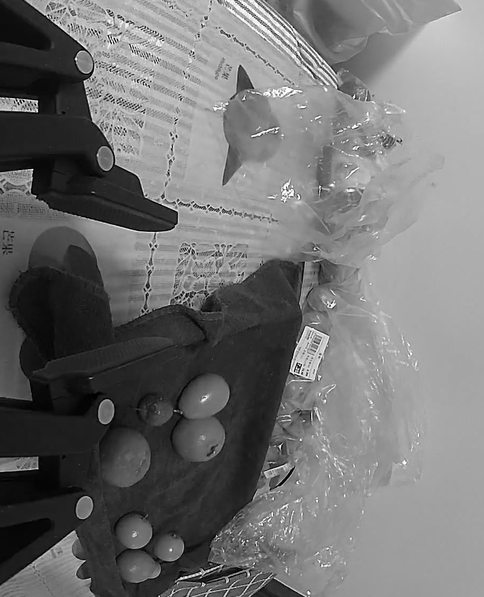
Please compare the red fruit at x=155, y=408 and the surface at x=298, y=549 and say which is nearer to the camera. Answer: red fruit at x=155, y=408
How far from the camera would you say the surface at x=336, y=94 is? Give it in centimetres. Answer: 20.9
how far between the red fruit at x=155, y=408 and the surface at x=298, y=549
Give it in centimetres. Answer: 33.2
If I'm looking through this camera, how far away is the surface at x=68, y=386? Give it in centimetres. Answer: 7.3
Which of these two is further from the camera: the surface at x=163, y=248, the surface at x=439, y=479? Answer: surface at x=439, y=479
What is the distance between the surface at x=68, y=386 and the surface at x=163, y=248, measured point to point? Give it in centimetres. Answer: 13.7
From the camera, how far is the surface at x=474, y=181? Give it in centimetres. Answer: 32.6
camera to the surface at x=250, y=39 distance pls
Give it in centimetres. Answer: 18.8
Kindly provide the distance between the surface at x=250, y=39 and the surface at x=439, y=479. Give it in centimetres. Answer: 57.3
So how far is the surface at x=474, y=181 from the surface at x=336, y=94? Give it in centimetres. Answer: 25.5
